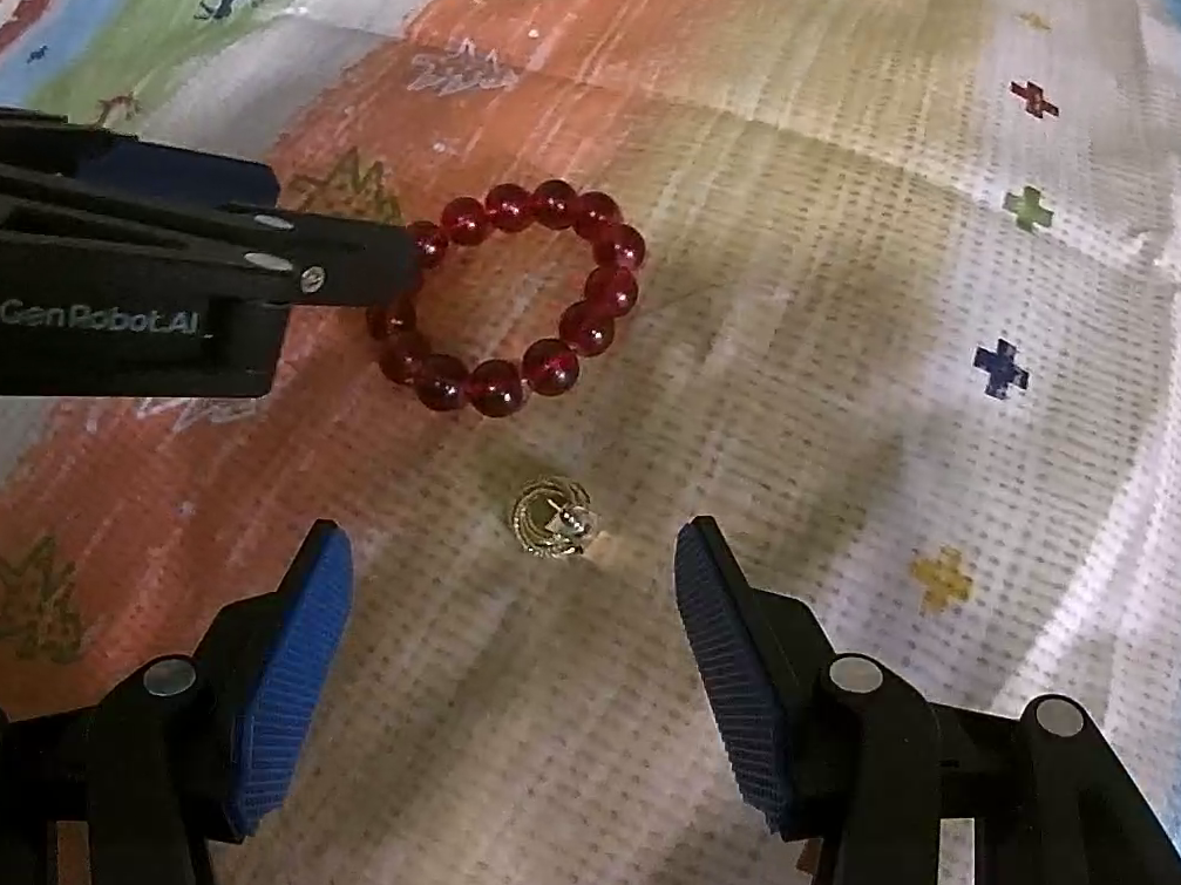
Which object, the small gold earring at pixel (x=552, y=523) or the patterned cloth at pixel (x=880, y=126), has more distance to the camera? The patterned cloth
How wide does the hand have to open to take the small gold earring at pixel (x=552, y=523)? Approx. 19 mm
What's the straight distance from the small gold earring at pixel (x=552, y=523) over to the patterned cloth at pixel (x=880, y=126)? Approx. 155 mm
